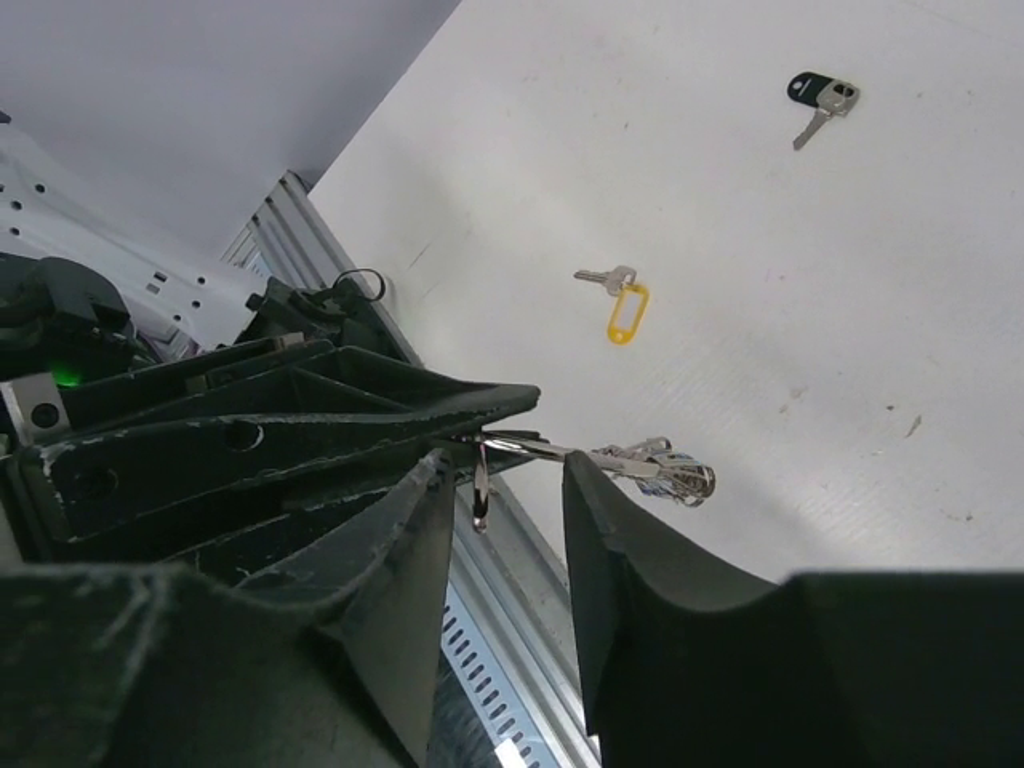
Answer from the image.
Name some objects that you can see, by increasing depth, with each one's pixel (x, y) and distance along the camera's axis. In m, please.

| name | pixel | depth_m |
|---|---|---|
| silver key | [839, 98] | 0.427 |
| black key tag | [805, 88] | 0.444 |
| yellow key tag | [632, 301] | 0.479 |
| silver key | [613, 280] | 0.492 |

